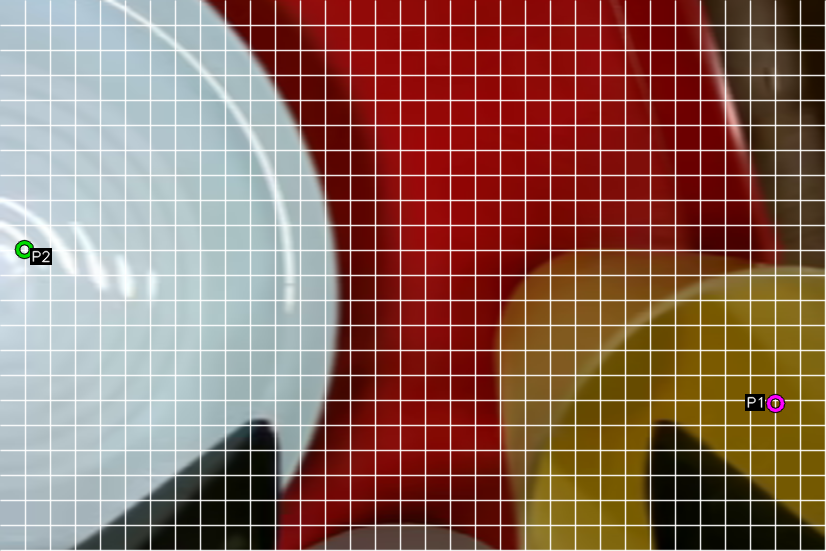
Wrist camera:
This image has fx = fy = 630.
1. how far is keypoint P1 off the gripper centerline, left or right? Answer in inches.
2.7 inches to the right.
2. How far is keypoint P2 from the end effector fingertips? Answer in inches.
5.2 inches.
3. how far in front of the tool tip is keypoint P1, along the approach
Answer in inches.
1.3 inches.
